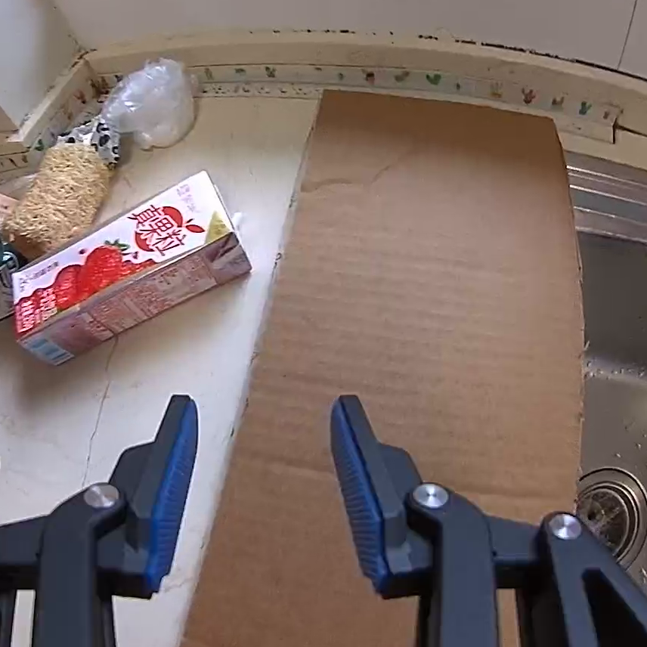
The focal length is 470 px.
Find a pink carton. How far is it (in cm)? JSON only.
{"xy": [175, 246], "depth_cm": 22.7}
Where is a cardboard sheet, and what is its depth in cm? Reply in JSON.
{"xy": [427, 290], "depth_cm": 21.6}
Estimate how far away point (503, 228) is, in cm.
22.2
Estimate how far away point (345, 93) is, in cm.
28.9
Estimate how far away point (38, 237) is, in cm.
25.2
